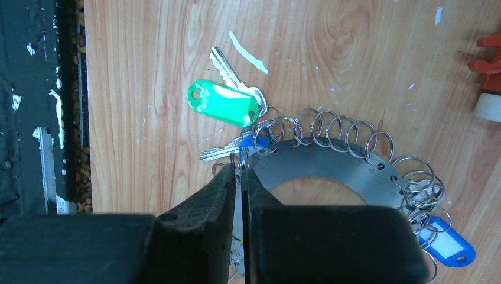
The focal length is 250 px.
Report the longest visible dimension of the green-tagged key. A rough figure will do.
I'd guess 0.05 m.
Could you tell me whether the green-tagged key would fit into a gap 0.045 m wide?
yes
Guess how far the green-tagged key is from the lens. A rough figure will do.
Around 0.16 m.
